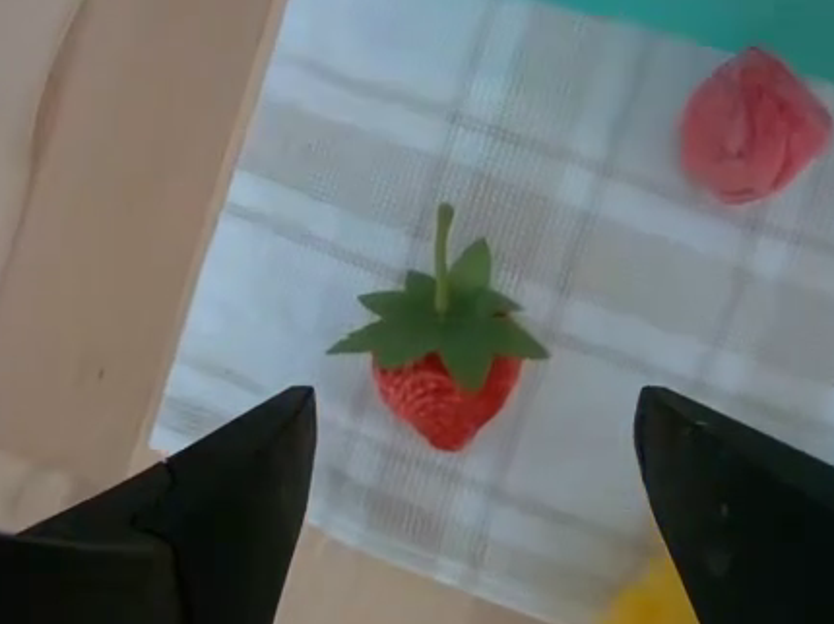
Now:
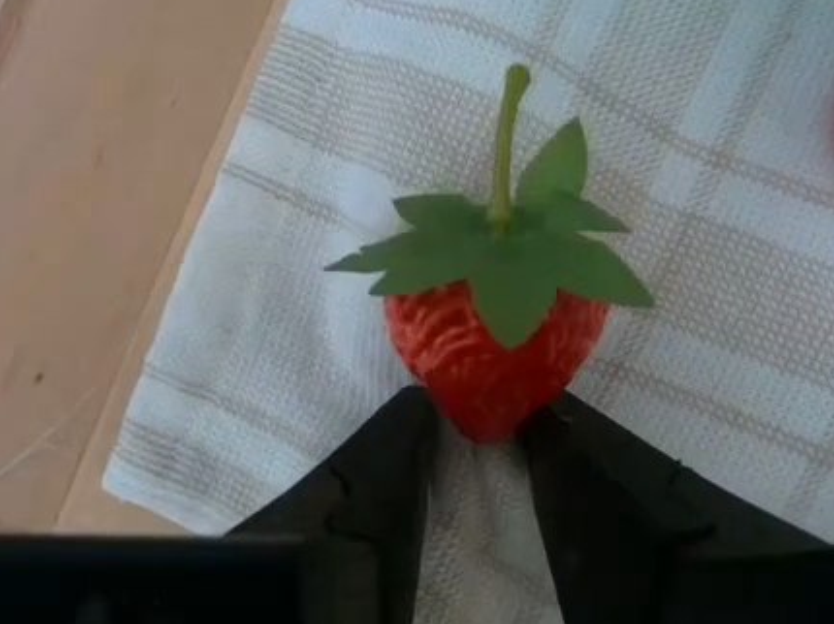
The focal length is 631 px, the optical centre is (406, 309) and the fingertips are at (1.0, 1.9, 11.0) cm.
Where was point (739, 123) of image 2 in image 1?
[616, 142]
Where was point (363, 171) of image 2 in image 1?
[333, 208]
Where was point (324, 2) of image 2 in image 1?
[293, 78]
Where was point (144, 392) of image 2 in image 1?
[180, 377]
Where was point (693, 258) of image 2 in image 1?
[591, 246]
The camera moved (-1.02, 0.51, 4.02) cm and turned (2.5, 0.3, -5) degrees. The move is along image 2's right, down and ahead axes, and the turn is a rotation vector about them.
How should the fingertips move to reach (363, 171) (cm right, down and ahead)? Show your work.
Same point in image 1: (333, 208)
Lens distortion: small
Without the rotation = (333, 208) rotated by (-2.5, -0.3, 5) degrees = (338, 230)
Parallax in y = 230 - 171 = 59 px
Pixels from centre = 230 - 309 = -79 px
Depth = (focal length · move down - pixels from centre · move ahead) / parallax = (631 · 0.51 - (-79) · 4.02) / 59 = (321.81 - (-317.58)) / 59 = 639.39 / 59 = 10.8 cm
Right of the camera = (x - centre x) · depth / focal length = (363 - 406) · 10.8 / 631 = -0.7 cm
Down from the camera = (y - centre y) · depth / focal length = (171 - 309) · 10.8 / 631 = -2.4 cm
From the fingertips = (right, down, depth) - fingertips = (-0.7, -2.4, 10.8) - (1.0, 1.9, 11.0) = (-1.7, -4.3, -0.2) cm
Would the fingertips close on that exact spot? no
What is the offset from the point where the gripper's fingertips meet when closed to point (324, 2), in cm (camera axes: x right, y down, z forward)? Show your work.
Same point in image 1: (293, 78)
Lens distortion: small
Without the rotation = (293, 78) rotated by (-2.5, -0.3, 5) degrees = (310, 100)
Parallax in y = 100 - 2 = 98 px
Pixels from centre = 100 - 309 = -209 px
Depth = (focal length · move down - pixels from centre · move ahead) / parallax = (631 · 0.51 - (-209) · 4.02) / 98 = (321.81 - (-840.18)) / 98 = 1161.99 / 98 = 11.9 cm
Right of the camera = (x - centre x) · depth / focal length = (324 - 406) · 11.9 / 631 = -1.5 cm
Down from the camera = (y - centre y) · depth / focal length = (2 - 309) · 11.9 / 631 = -5.8 cm
From the fingertips = (right, down, depth) - fingertips = (-1.5, -5.8, 11.9) - (1.0, 1.9, 11.0) = (-2.5, -7.7, 0.9) cm
Would the fingertips close on that exact spot? no
